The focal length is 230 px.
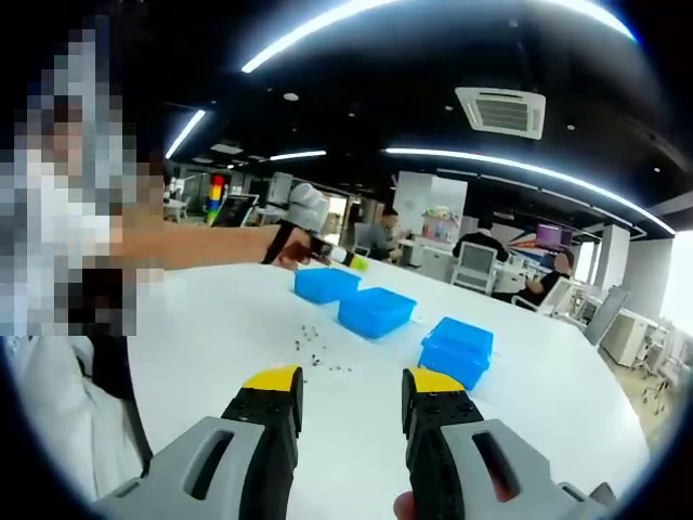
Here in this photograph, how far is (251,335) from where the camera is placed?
33.9cm

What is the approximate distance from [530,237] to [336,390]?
5132mm

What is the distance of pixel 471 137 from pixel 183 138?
5264 mm

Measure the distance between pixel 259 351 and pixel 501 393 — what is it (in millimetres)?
384

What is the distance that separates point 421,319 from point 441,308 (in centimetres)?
13.7

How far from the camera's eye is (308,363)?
0.303 m

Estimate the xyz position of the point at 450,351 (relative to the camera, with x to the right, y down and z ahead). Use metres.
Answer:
(0.149, 0.126, 0.296)

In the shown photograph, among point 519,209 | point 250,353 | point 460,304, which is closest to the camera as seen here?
point 250,353

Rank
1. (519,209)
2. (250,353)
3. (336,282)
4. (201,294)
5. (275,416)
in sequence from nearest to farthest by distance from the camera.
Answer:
(275,416) → (250,353) → (201,294) → (336,282) → (519,209)

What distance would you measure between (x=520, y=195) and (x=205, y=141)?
6.839 meters

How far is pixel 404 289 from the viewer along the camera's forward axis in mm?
774

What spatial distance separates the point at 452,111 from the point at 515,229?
120.58 inches

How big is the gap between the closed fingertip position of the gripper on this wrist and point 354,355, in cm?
23.6

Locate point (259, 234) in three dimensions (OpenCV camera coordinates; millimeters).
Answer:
(-151, -52, 366)

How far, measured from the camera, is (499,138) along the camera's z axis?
84.79 inches

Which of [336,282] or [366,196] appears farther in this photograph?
[366,196]

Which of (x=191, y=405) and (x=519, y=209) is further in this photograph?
(x=519, y=209)

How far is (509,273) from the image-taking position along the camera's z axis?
6.957 ft

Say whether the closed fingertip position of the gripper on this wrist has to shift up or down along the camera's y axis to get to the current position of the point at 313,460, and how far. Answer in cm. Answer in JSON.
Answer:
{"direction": "down", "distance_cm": 12.1}

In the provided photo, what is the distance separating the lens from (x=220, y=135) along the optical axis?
3.648 metres

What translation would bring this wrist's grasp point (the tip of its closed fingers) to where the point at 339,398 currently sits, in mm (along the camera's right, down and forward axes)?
(-23, 104, 116)

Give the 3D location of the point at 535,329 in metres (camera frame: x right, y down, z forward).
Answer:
(0.609, 0.211, 0.545)

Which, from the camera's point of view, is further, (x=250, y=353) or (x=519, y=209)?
(x=519, y=209)

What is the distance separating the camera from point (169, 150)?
3563 millimetres

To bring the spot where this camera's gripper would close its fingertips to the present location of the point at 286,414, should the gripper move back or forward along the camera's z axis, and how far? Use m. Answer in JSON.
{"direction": "back", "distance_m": 0.062}

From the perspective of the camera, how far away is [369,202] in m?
4.290

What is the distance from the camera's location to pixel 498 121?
1.662 metres
